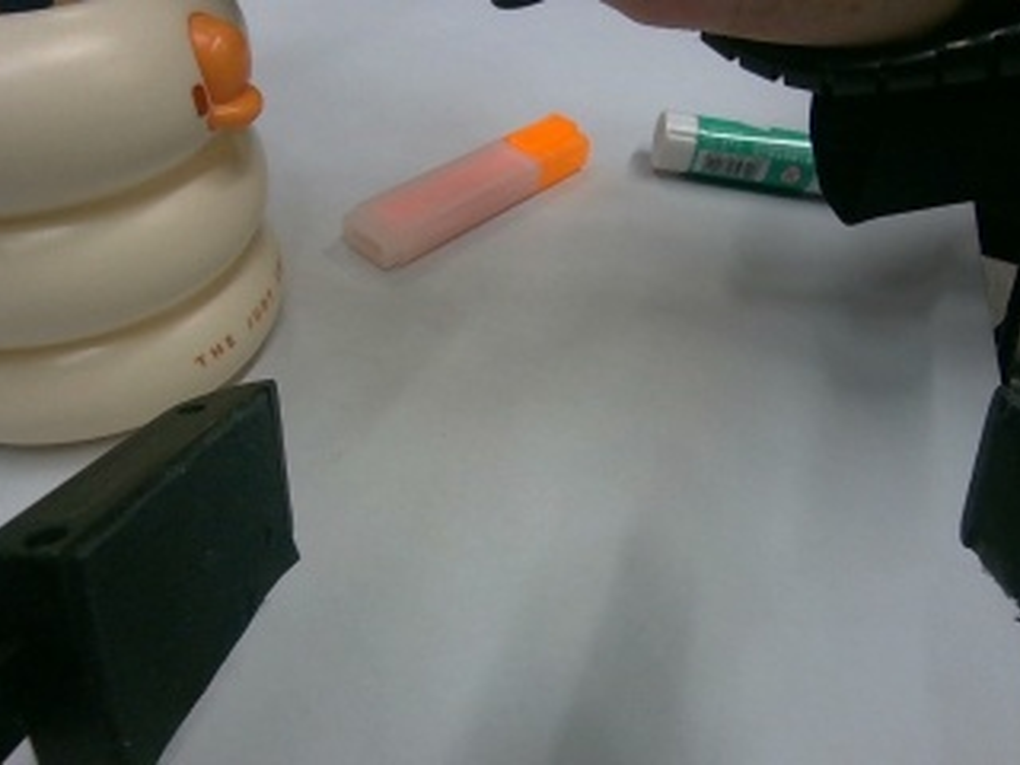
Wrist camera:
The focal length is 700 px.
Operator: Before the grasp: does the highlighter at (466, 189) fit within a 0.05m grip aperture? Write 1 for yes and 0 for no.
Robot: 1
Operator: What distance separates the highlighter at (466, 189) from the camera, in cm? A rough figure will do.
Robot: 26cm
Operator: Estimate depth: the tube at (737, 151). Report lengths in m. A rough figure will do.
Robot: 0.30m
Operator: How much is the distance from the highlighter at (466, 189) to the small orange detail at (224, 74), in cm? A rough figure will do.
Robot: 12cm
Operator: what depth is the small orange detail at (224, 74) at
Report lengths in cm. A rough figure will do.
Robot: 14cm
